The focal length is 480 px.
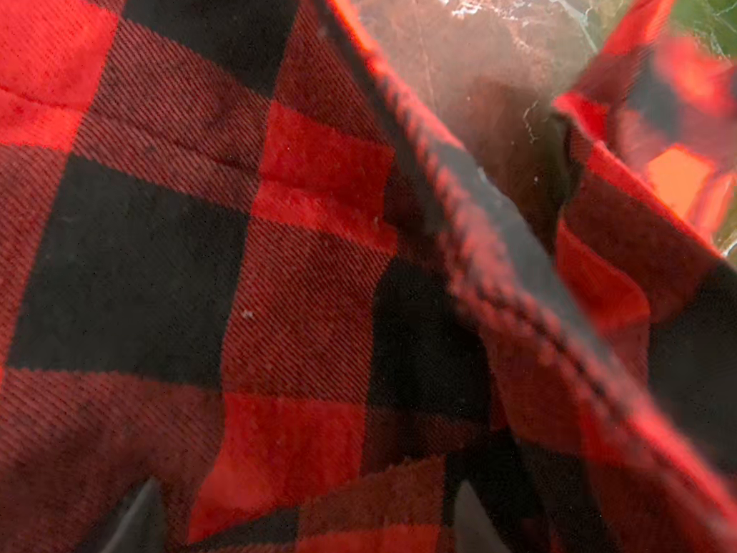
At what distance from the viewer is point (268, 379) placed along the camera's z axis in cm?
10.5

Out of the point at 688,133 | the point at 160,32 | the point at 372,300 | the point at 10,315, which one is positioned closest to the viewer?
the point at 10,315

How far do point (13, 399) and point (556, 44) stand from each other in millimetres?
198

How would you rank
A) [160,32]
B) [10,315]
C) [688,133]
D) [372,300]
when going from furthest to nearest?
[688,133]
[372,300]
[160,32]
[10,315]

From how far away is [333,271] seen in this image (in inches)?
4.64

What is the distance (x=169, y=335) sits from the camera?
9.2cm

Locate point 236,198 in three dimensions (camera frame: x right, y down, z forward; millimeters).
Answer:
(-30, -17, 105)

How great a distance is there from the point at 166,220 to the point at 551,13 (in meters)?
0.166

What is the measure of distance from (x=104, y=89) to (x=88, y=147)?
12 millimetres

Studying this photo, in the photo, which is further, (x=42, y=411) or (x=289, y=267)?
(x=289, y=267)

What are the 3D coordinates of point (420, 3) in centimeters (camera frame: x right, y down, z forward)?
(1.6, -8.0, 14.7)

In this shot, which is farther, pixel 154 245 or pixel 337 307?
pixel 337 307

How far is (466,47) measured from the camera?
158 mm

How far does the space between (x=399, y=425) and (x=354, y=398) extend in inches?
0.55

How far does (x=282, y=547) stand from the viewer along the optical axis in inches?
3.92

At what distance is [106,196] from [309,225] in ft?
0.152

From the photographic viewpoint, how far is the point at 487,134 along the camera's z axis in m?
0.161

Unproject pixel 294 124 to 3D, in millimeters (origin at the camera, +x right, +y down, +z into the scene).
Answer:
(-19, -36, 116)

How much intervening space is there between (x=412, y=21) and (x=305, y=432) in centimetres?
11.4

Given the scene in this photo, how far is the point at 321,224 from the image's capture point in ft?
0.386

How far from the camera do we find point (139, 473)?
0.087 m

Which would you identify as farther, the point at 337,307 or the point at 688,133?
the point at 688,133

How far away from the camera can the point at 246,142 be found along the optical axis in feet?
0.355
